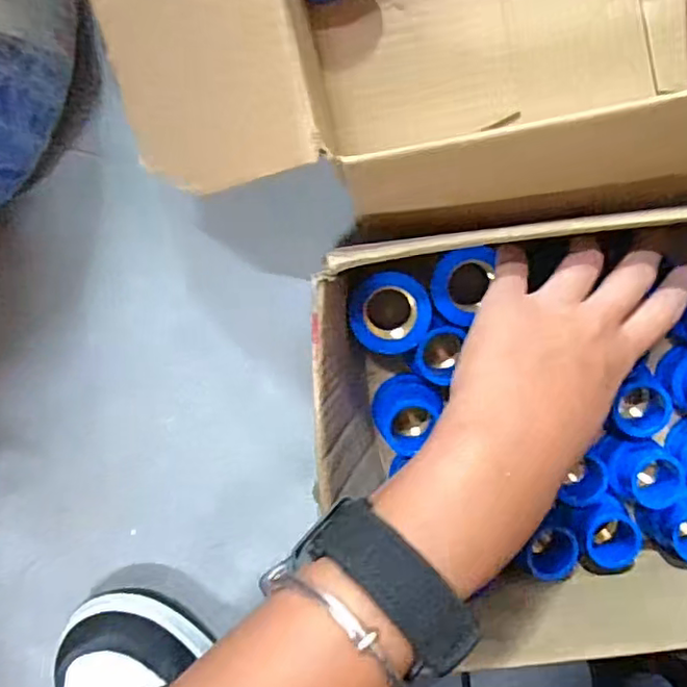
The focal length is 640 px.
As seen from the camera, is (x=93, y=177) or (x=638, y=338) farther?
(x=93, y=177)

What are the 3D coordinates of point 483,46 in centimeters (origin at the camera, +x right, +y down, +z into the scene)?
(7.9, -16.7, 35.3)

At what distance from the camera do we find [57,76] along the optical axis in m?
0.335

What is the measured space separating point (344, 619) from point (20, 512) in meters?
0.288

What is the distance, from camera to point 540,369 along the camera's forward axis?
0.844 feet

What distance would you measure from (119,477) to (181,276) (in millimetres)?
131

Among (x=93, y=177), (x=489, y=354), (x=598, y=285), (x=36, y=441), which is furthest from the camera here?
(x=36, y=441)

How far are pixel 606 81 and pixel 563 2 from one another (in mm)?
50

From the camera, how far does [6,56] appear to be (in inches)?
11.85

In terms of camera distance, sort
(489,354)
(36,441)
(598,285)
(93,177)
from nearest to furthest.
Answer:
(489,354) < (598,285) < (93,177) < (36,441)

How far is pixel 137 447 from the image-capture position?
1.328 feet

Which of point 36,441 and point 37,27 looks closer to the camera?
point 37,27

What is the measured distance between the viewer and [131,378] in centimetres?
39.6

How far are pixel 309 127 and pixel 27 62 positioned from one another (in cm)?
15.9

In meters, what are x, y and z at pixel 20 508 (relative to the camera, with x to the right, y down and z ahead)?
(-0.195, 0.100, 0.411)

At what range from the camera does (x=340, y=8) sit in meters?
0.349

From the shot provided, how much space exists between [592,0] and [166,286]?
0.292 meters

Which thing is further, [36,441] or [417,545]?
[36,441]

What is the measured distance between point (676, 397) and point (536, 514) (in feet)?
0.571

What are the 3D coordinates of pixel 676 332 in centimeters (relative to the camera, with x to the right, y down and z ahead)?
(19.0, -0.6, 35.2)

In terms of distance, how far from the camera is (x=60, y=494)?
0.410m

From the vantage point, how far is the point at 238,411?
39.3cm

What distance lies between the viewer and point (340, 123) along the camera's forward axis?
356mm
